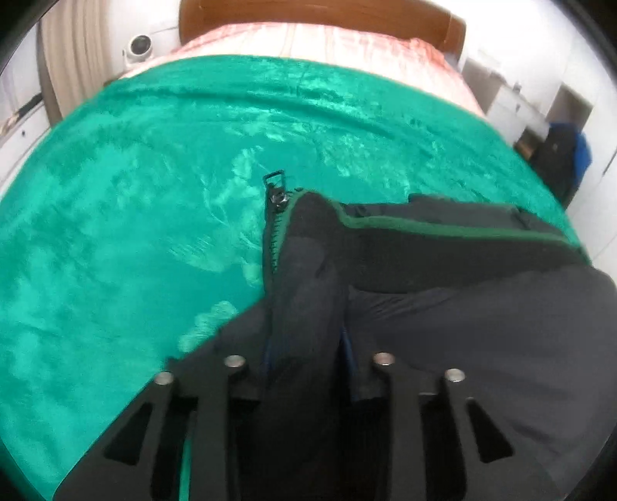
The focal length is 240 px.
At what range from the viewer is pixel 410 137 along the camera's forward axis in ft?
1.094

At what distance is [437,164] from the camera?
31.2 centimetres

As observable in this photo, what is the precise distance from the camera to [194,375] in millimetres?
63

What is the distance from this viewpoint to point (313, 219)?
0.103 m

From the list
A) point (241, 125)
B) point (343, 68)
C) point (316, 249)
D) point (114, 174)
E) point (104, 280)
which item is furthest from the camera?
point (343, 68)

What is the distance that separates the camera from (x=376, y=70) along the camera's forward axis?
732 millimetres

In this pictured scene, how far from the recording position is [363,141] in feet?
0.953

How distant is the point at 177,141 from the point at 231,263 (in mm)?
178

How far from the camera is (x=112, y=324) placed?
0.123 meters

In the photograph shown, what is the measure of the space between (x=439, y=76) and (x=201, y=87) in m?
1.313

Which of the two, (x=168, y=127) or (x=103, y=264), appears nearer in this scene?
(x=103, y=264)

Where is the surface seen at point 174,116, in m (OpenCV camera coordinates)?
(-0.187, -0.198, 0.261)

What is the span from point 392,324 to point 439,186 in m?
0.261

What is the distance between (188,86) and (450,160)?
0.486 meters

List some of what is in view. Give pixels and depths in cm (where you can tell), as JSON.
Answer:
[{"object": "green plush blanket", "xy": [115, 231], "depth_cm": 16.1}, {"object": "wooden headboard", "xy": [308, 12]}, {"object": "pink striped sheet", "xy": [328, 42]}, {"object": "curtain", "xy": [73, 58]}, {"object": "dark jacket", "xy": [462, 308], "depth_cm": 10.9}]

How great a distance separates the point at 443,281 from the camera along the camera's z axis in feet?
0.377

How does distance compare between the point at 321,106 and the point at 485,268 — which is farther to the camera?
the point at 321,106

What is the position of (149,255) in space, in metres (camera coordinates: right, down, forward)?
(-0.122, 0.001, 0.158)
